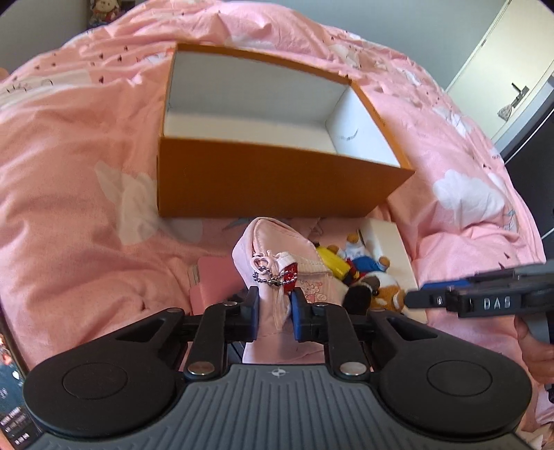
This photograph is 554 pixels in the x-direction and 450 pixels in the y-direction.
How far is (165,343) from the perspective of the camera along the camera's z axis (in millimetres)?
70

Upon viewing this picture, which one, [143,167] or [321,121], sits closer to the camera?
[143,167]

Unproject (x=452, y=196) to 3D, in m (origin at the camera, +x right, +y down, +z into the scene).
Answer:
(0.257, -0.051, 0.316)

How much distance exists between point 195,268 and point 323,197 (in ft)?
0.501

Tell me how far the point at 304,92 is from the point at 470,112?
2224 mm

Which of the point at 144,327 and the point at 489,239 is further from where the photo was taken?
the point at 489,239

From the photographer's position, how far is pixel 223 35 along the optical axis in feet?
1.601

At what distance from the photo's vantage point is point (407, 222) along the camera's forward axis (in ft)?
1.120

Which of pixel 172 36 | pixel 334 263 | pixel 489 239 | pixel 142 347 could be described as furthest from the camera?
pixel 172 36

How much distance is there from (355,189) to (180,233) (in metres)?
0.194

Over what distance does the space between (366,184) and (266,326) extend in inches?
8.12

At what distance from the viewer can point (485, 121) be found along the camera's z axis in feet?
4.838

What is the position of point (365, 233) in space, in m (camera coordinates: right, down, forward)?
(0.114, 0.003, 0.324)

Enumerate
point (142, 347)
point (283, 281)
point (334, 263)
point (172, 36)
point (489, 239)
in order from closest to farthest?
point (142, 347) < point (283, 281) < point (334, 263) < point (489, 239) < point (172, 36)

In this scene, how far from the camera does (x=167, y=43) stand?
0.408 meters

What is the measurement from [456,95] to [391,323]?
264.7cm

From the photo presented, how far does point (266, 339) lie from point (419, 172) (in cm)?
36.5

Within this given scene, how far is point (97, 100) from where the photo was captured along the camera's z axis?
22.0 cm

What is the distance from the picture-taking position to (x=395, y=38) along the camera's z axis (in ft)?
4.649

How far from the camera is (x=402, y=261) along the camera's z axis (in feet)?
1.011

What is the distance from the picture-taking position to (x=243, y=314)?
0.104m

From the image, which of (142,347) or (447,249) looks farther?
(447,249)

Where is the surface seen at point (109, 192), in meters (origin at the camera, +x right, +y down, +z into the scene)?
(-0.159, -0.037, 0.205)
